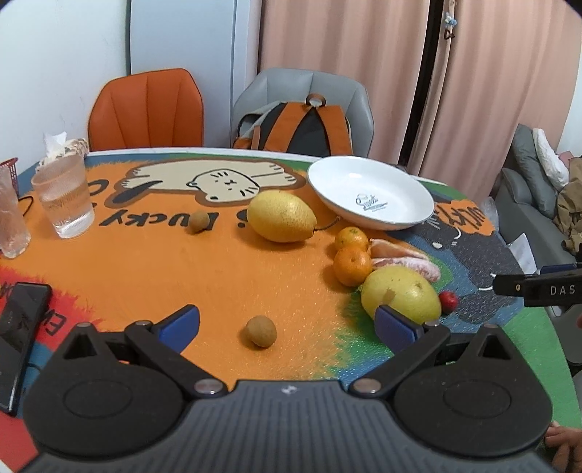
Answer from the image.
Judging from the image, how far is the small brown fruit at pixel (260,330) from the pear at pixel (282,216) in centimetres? 13.1 cm
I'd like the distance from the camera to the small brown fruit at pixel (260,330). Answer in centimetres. 22.0 cm
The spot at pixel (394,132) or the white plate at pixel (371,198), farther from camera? the spot at pixel (394,132)
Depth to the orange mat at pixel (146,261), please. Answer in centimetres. 29.0 cm
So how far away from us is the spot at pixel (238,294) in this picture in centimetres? 27.1 cm
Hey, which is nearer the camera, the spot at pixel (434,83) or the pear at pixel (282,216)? the pear at pixel (282,216)
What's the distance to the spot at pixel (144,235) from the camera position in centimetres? 32.4 cm
